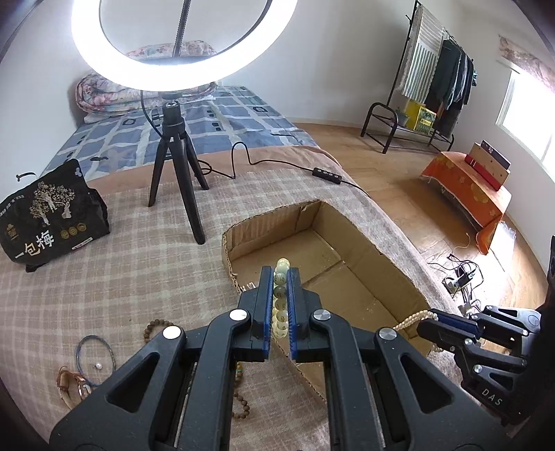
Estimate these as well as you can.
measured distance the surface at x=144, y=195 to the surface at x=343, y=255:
372mm
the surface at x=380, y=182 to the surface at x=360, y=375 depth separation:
1164mm
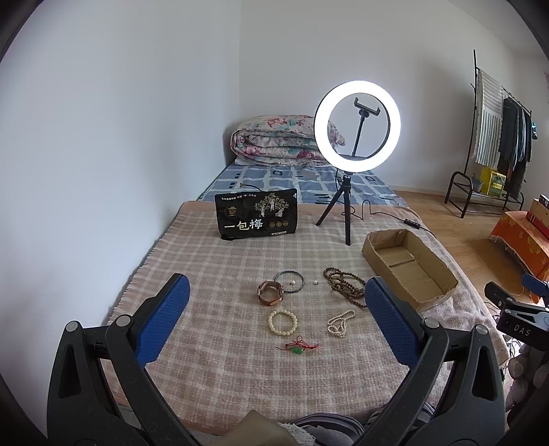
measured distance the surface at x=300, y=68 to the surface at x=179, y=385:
1959mm
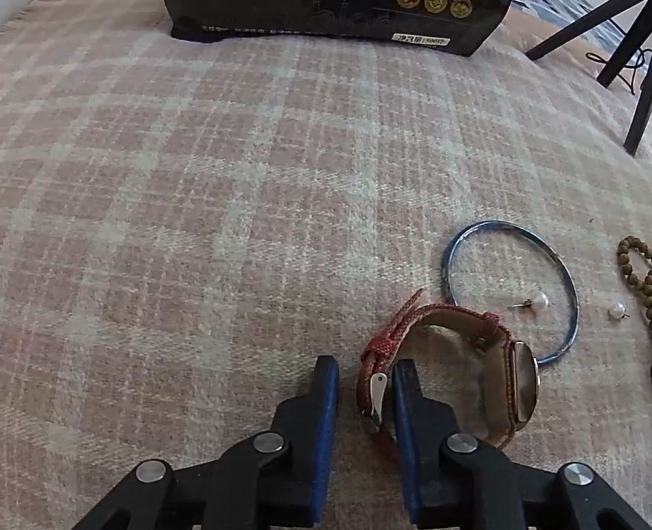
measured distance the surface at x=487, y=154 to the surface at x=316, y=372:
154mm
